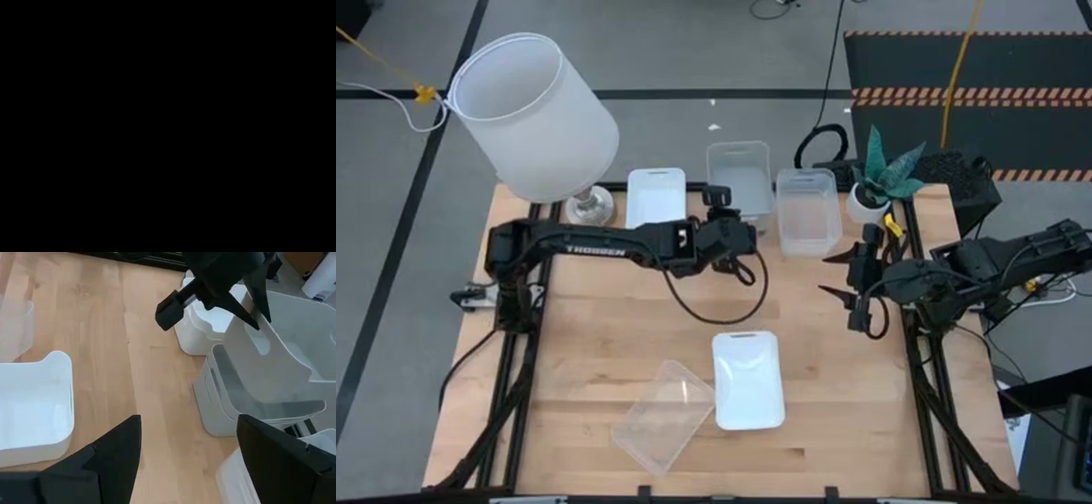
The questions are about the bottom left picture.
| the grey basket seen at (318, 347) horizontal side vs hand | Right. |
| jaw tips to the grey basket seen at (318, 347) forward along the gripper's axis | 29.7cm. |
